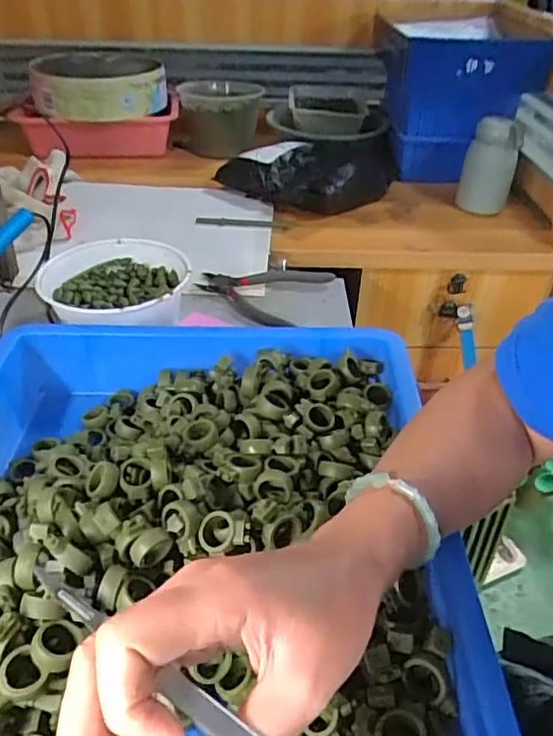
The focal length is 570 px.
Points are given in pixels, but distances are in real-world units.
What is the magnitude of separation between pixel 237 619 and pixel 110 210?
856 millimetres

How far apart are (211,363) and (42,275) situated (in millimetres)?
242

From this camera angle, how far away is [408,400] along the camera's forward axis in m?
0.490

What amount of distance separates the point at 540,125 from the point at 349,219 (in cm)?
31.3

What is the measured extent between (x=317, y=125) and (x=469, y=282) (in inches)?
17.32

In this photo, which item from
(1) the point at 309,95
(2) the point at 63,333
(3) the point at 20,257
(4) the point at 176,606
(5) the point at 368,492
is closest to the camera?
(4) the point at 176,606

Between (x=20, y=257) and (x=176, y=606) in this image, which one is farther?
(x=20, y=257)

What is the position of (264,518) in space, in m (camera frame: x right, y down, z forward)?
(-0.008, 0.096, 0.364)

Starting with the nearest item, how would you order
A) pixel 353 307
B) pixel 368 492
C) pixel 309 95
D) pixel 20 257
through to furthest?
pixel 368 492
pixel 20 257
pixel 353 307
pixel 309 95

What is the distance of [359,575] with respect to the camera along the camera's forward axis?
10.18 inches

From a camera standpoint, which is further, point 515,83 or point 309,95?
point 309,95

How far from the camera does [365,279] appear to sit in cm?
87.3

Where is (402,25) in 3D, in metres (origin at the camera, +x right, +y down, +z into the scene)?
(0.250, -0.681, 1.139)

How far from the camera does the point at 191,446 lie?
437 mm

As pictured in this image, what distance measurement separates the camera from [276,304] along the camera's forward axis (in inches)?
29.53

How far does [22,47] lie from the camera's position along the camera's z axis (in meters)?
1.277

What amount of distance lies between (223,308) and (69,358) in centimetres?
22.9

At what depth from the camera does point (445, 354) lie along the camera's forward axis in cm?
98.0

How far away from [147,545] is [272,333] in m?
0.253

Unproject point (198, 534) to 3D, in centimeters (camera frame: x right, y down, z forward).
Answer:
(-5.0, 10.7, 36.9)

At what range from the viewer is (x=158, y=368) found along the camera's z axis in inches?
22.79

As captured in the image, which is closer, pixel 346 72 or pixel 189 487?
pixel 189 487

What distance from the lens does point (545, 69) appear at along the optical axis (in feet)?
3.112
